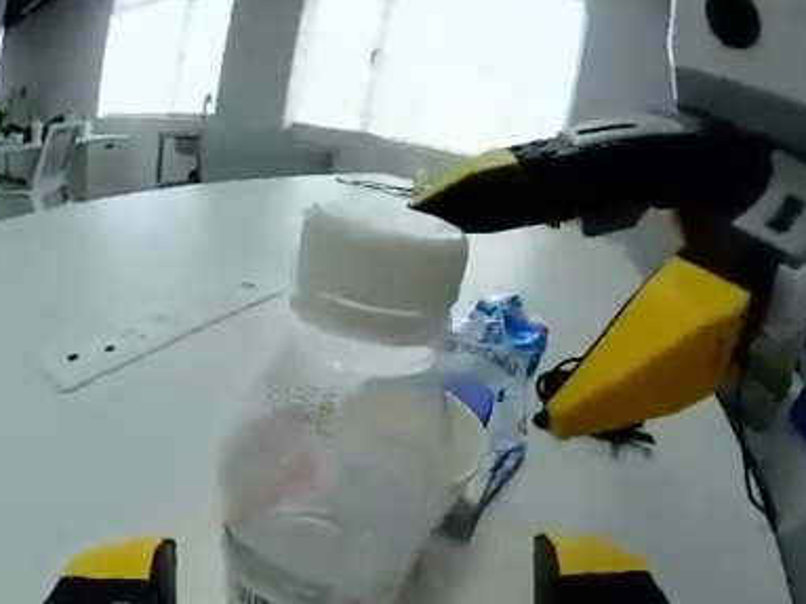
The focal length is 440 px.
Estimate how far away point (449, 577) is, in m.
0.205
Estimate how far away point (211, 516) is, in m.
0.215
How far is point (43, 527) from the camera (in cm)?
17.5
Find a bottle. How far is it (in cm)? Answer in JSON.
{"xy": [335, 455], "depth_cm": 8.4}
